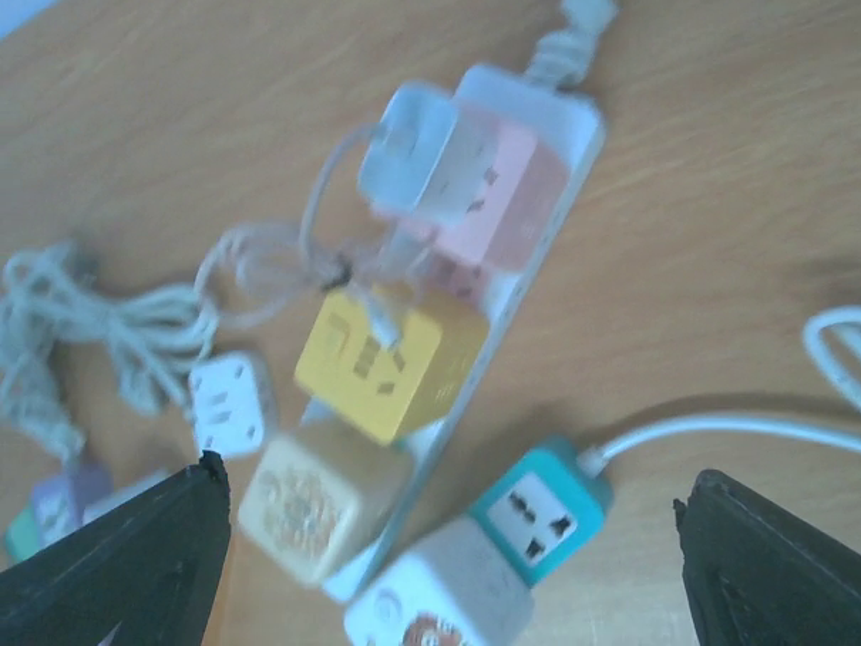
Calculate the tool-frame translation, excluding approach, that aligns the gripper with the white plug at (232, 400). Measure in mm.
Left: 146 millimeters / down: 146 millimeters.
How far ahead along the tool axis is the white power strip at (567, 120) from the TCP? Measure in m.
0.213 meters.
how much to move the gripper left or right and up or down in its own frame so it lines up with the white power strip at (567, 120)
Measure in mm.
Right: 54 millimeters / up: 33 millimeters.
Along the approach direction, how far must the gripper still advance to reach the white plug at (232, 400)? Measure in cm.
22.8 centimeters.
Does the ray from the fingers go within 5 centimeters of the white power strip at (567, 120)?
No.
